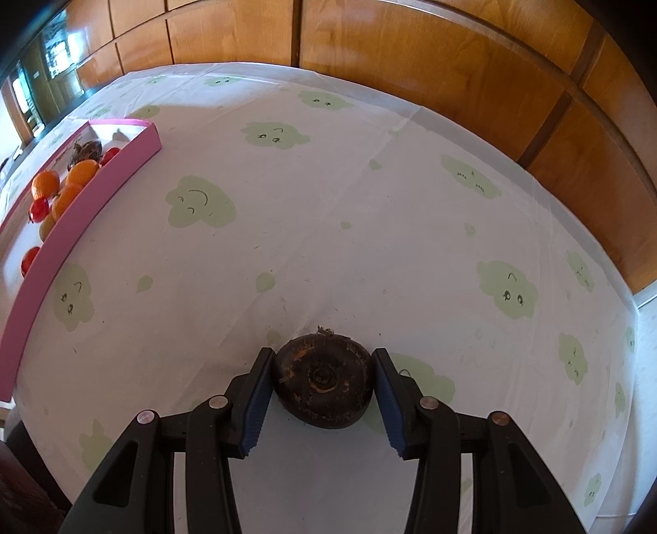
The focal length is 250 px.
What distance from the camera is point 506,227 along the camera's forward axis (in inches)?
7.02

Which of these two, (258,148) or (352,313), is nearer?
(352,313)

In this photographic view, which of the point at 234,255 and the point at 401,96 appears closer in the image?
the point at 234,255

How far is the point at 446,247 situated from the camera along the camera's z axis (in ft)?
0.526

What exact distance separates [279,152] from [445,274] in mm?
158

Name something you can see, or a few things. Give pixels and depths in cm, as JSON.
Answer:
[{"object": "dark fruit", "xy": [324, 379], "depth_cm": 9.9}, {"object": "tablecloth", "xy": [328, 205], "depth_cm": 16.5}]

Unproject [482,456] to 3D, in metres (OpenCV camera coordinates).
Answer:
(0.051, 0.055, 0.055)

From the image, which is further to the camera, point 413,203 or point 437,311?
point 413,203

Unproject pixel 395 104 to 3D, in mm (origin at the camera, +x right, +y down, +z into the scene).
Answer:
(89, -226, 244)

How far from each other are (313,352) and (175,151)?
0.711ft

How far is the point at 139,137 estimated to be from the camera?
0.486 feet

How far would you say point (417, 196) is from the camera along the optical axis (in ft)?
0.582

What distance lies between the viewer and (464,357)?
13.0 cm

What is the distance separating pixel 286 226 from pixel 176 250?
0.073 m

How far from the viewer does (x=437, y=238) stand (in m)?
0.163

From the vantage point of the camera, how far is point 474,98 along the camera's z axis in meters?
0.214

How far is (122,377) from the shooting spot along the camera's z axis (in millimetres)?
104

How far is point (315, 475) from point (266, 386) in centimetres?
5.5
